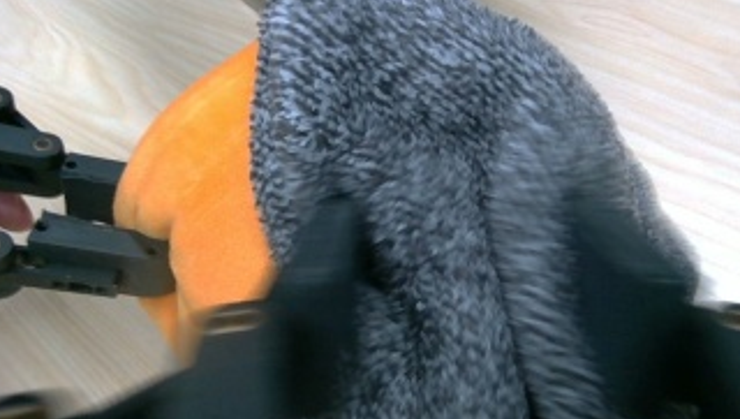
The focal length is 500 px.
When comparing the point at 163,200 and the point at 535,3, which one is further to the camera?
the point at 535,3

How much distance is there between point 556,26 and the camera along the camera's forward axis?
0.27m

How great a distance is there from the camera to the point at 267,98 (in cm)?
9.4

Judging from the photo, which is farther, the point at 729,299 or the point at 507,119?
the point at 729,299

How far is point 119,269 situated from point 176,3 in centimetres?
26.0

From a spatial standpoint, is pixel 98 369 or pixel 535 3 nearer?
pixel 98 369

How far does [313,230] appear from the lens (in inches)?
3.38

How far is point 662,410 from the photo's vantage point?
76 millimetres

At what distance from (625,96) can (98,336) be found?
0.869 feet

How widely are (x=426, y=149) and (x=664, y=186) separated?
147 mm

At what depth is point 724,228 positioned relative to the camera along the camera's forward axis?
0.20 meters

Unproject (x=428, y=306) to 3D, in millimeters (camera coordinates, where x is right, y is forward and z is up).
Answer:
(11, 90, -17)

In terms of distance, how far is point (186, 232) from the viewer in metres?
0.13

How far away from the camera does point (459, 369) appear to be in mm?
86

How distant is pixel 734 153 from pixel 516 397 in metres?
0.20

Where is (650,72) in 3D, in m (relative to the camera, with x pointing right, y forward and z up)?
(0.143, 0.243, 0.070)

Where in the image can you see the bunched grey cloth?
(435, 156)

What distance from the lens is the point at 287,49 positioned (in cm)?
9.1
